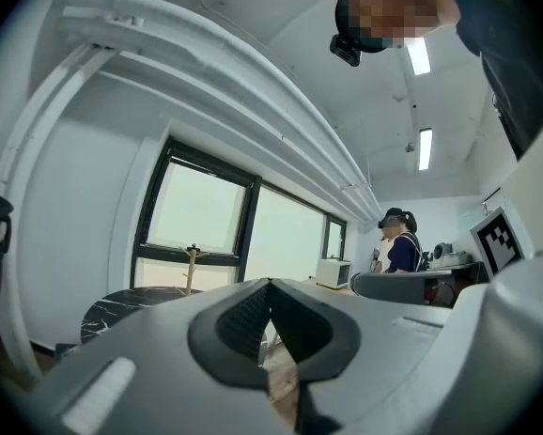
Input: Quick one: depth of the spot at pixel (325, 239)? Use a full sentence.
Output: Looking through the camera, the spot at pixel (325, 239) is about 8.4 feet away.
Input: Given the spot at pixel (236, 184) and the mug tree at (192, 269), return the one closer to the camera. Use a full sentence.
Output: Between the spot at pixel (236, 184) and the mug tree at (192, 269), the one that comes first in depth is the mug tree at (192, 269).
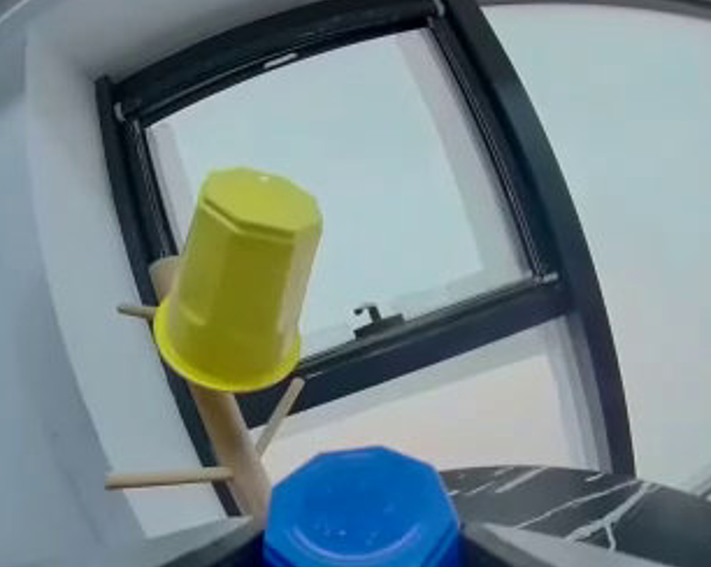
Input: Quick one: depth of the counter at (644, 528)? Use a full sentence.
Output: Looking through the camera, the counter at (644, 528) is about 0.7 feet away.
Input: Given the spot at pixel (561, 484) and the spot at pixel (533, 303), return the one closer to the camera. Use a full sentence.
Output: Between the spot at pixel (561, 484) and the spot at pixel (533, 303), the one that comes first in depth is the spot at pixel (561, 484).
